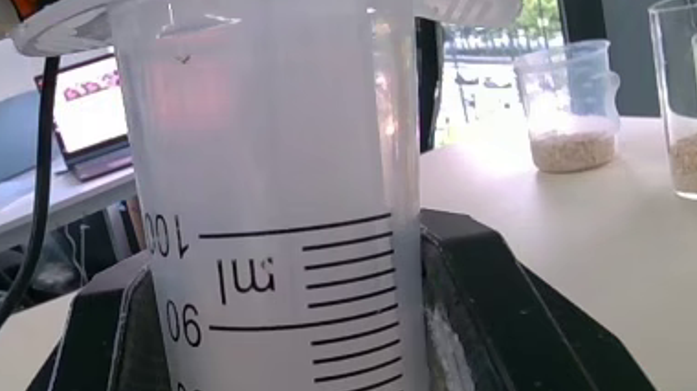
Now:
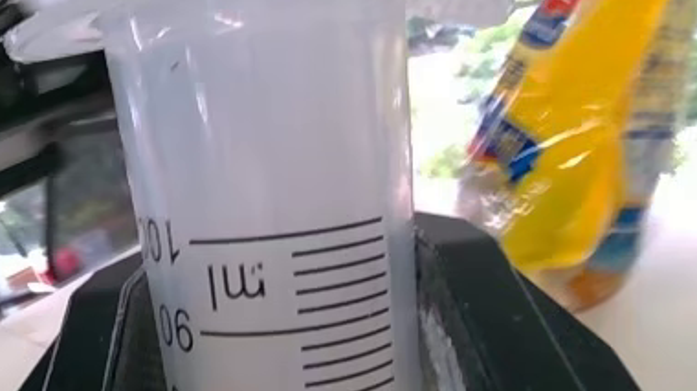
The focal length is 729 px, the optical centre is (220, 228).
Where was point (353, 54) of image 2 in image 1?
moved
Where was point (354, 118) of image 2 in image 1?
moved
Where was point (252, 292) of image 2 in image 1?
moved
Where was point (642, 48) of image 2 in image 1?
out of view
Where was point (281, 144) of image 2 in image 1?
moved
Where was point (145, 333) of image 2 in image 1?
on the gripper
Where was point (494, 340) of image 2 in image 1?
on the gripper
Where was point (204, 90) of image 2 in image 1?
moved
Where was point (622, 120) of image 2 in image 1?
out of view
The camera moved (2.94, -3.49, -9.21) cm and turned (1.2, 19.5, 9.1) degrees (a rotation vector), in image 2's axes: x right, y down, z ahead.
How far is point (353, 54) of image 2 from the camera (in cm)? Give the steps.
Match in image 1: it moved, so can't triangulate
Estimated depth: about 7.3 cm
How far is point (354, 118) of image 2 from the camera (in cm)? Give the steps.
Match in image 1: it moved, so can't triangulate
Estimated depth: about 7.4 cm
